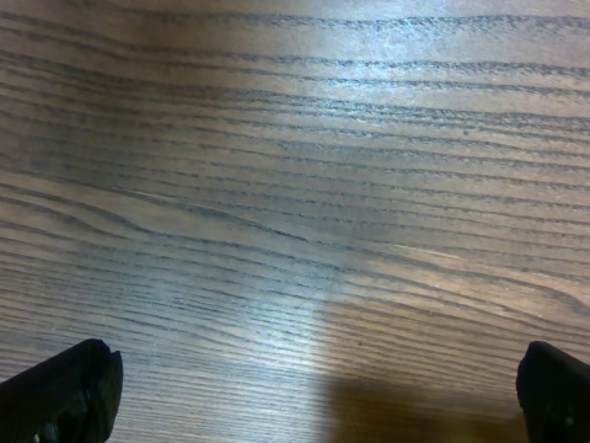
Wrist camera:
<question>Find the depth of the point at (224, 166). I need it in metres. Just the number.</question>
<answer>0.147</answer>
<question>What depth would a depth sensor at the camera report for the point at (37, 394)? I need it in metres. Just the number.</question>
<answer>0.070</answer>
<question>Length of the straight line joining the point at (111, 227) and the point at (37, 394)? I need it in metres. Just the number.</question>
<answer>0.092</answer>
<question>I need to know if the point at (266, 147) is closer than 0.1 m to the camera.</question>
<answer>No</answer>
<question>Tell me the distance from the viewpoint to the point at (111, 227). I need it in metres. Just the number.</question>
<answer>0.154</answer>
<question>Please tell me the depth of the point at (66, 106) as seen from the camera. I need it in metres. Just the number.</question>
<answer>0.136</answer>
